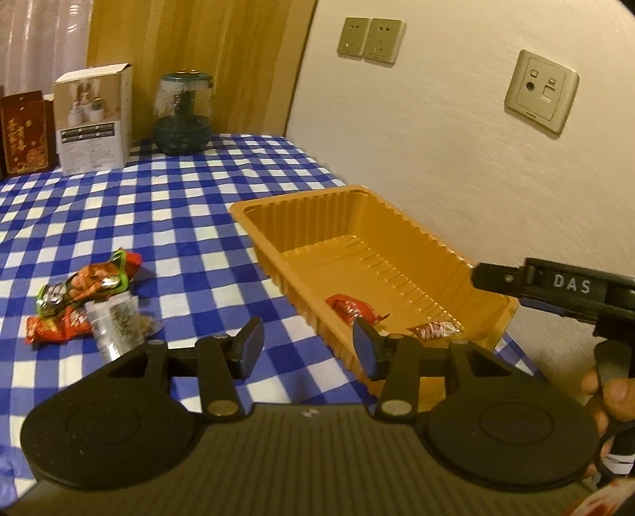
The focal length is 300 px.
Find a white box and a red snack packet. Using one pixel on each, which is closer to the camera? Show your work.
White box: at (93, 99), depth: about 34.6 cm
Red snack packet: at (347, 307), depth: about 26.0 cm
Depths: 26.0 < 34.6
Answer: red snack packet
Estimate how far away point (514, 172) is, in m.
0.29
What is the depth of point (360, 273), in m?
0.36
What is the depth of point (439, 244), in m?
0.33
